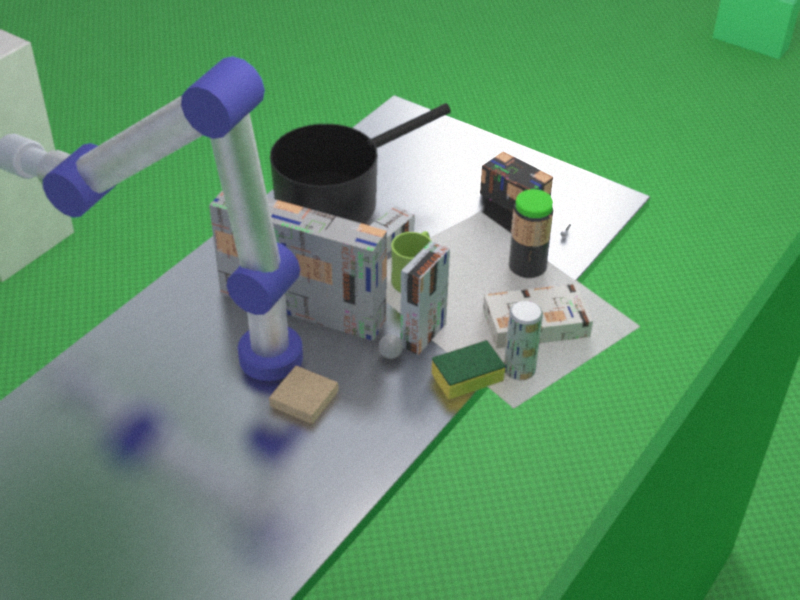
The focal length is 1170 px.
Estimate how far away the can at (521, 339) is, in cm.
184.4
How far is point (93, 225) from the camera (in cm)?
358.9
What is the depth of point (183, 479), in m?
1.756
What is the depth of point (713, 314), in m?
3.326
